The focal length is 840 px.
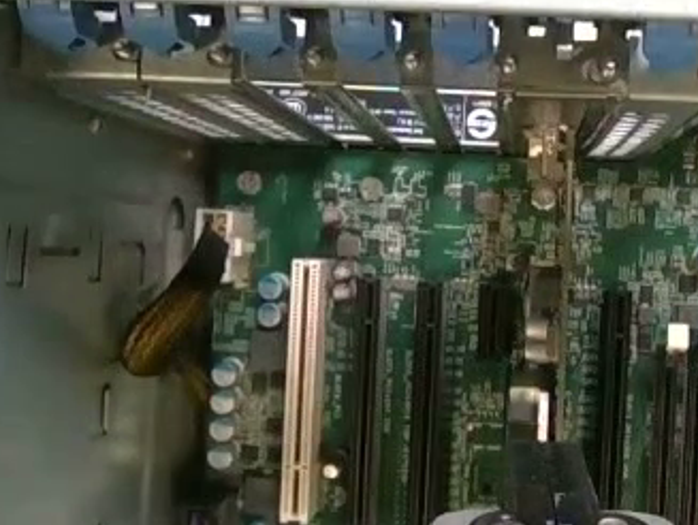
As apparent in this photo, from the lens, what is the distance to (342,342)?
0.946 ft

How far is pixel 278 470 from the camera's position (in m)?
0.291

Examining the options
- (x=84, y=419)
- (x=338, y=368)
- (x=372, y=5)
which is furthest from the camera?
(x=338, y=368)

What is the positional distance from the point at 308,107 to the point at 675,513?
0.177m

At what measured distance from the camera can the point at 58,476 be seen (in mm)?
221

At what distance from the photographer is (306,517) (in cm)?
27.8

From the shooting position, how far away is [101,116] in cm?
22.8

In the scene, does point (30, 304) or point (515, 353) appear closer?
point (30, 304)

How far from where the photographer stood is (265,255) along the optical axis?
0.294m

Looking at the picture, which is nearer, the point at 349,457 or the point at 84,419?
the point at 84,419

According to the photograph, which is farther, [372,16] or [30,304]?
[30,304]

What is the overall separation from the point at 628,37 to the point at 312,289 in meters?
0.146

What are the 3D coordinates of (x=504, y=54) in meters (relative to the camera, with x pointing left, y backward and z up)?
(-0.032, -0.169, 0.043)

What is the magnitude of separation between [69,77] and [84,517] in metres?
0.118

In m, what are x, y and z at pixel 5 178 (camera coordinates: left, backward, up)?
(0.072, -0.189, 0.018)

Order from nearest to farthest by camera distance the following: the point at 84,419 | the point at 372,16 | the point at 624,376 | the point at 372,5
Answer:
the point at 372,5 < the point at 372,16 < the point at 84,419 < the point at 624,376

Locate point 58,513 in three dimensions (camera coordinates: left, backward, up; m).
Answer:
(0.071, -0.222, -0.062)

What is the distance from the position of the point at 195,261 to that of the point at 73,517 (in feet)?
0.238

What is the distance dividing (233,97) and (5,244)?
5.8 cm

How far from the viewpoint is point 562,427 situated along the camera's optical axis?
273mm

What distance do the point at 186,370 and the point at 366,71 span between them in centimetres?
14.8

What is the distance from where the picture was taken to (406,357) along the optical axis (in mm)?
285

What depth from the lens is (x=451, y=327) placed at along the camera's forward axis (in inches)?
11.12
